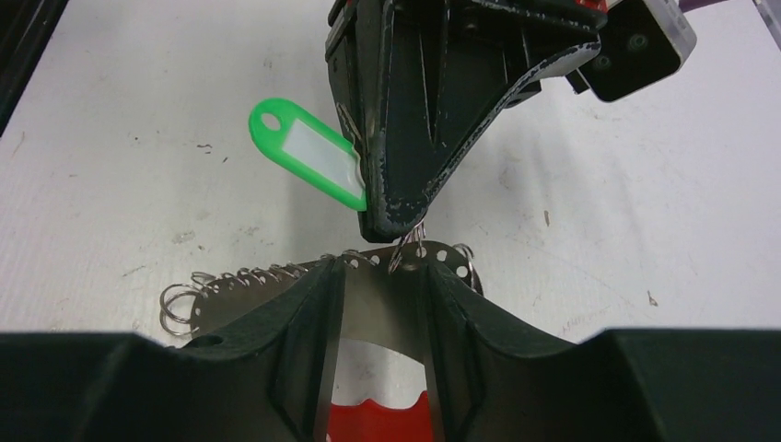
Quick question, how long is the green key tag in cm? Reply in plain English.
Answer:
Somewhere around 3.9 cm.
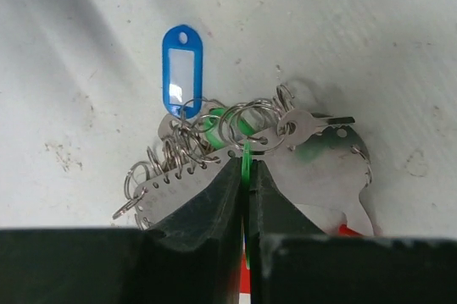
Quick question, how long is the blue tag in cm? Reply in plain English.
Answer:
Somewhere around 4.5 cm.
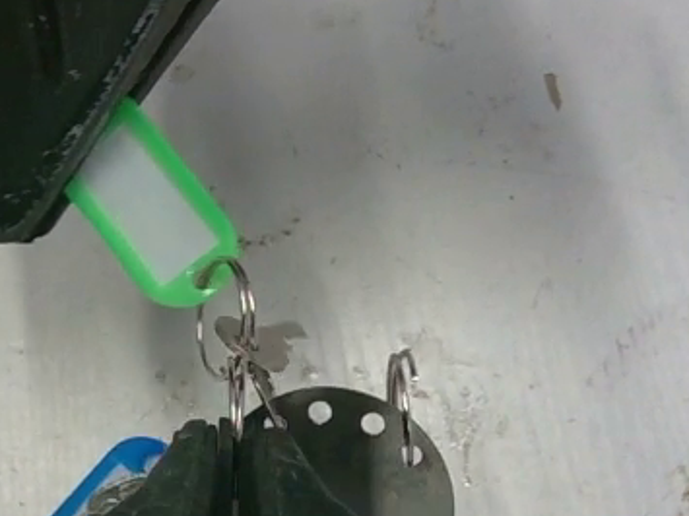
Quick question, how long is the green tag in cm? Reply in plain English.
Answer:
Somewhere around 3.6 cm.
